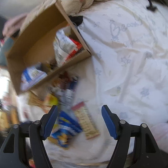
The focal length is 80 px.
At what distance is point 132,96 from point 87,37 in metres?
0.23

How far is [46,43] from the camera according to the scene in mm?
252

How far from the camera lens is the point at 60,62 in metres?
0.21

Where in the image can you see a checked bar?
[87, 124]

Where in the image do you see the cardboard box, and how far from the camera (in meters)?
(33,42), 0.251 meters

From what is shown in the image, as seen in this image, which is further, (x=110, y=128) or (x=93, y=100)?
(x=93, y=100)

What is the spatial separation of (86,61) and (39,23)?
0.674 ft

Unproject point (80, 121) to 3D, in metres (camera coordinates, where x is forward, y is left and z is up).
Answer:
(0.181, 0.007, -0.093)

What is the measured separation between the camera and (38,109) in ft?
0.87

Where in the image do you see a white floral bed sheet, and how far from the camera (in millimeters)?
(134, 64), 157 millimeters

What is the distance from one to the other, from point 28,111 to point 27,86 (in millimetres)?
166

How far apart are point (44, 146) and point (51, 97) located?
0.761 feet

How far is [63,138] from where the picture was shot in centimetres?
16.1

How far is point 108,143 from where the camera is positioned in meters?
0.15

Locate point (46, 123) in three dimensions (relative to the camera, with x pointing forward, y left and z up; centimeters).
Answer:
(7.0, 3.9, -4.2)

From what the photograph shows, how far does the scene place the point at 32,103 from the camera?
0.26 metres

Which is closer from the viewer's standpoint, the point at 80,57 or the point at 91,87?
the point at 80,57

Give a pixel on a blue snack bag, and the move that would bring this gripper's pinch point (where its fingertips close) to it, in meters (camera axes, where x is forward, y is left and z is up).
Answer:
(67, 126), offset (0.043, 0.034, -0.065)

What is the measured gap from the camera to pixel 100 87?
188 mm

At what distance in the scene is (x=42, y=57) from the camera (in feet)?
0.87

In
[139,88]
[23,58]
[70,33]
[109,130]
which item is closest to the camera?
[109,130]
